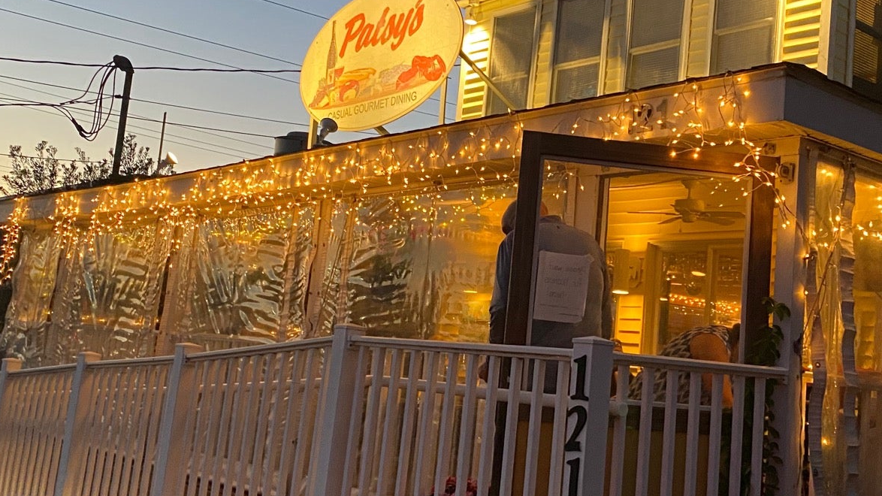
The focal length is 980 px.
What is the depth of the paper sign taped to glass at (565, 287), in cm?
457.8
